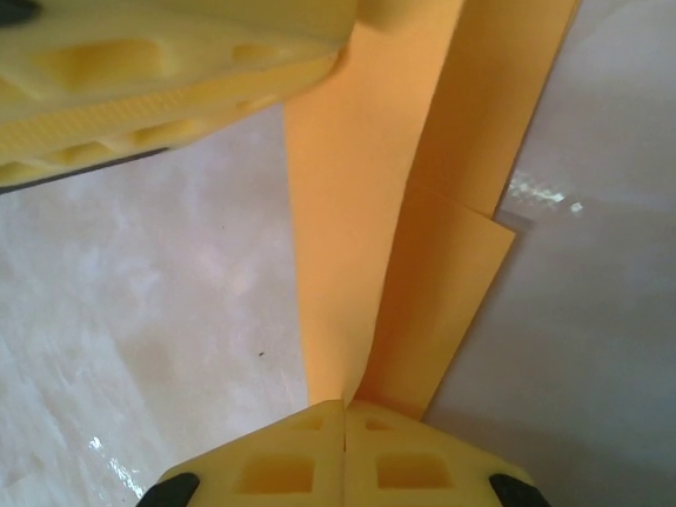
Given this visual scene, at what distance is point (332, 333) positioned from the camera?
0.312 ft

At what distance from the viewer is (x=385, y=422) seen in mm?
80

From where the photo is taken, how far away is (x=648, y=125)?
6.4cm

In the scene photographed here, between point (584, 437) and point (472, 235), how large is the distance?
1.43 inches

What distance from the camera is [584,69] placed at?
0.222 feet

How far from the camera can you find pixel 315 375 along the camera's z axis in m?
0.10

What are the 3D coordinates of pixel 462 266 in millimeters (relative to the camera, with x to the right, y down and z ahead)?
(21, 2, 79)

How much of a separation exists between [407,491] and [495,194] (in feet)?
0.15

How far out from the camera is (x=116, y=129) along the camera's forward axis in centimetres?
6.2

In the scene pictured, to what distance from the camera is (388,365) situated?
89 mm

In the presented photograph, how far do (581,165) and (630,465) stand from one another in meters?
0.05

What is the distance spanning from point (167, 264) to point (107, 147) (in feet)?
0.19

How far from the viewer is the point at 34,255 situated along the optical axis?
6.59 inches

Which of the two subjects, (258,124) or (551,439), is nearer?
(551,439)

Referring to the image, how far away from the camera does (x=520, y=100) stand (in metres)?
0.07

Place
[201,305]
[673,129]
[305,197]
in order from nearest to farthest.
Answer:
[673,129] → [305,197] → [201,305]

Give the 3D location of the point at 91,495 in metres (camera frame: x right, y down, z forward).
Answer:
(-0.085, 0.084, 0.160)

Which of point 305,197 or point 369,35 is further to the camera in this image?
point 305,197

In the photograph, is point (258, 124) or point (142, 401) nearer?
point (258, 124)

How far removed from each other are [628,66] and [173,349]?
0.393ft

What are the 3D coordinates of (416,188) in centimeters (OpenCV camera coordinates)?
(1.4, -1.1, 8.1)

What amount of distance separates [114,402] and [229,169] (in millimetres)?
89

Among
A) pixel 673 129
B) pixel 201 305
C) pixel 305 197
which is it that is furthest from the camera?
pixel 201 305
